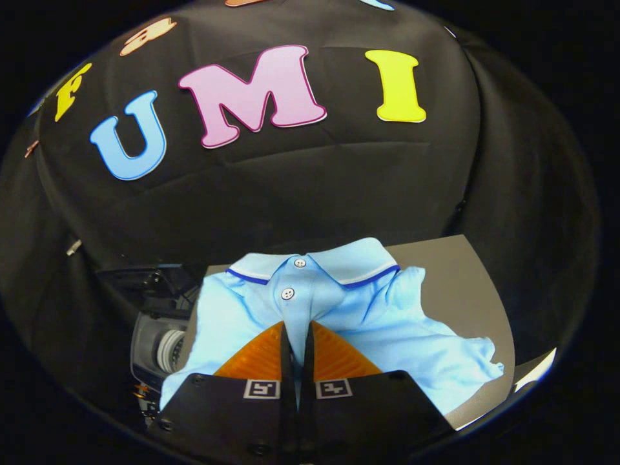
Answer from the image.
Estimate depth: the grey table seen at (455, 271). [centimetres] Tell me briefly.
21.6cm, roughly.
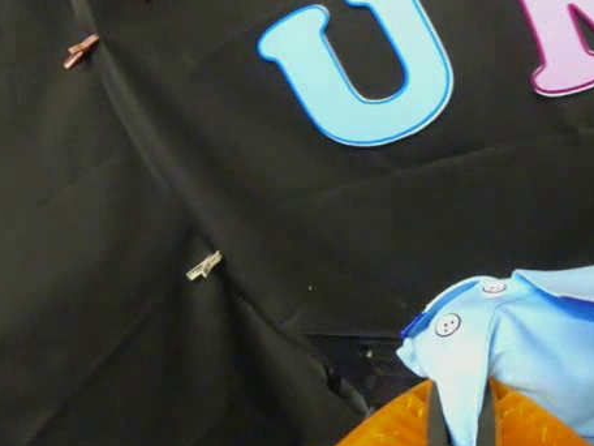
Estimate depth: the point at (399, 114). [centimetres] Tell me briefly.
66.2cm, roughly.
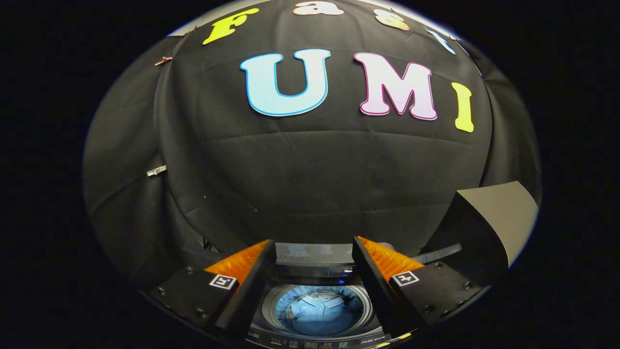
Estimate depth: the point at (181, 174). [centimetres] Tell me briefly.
55.5cm, roughly.
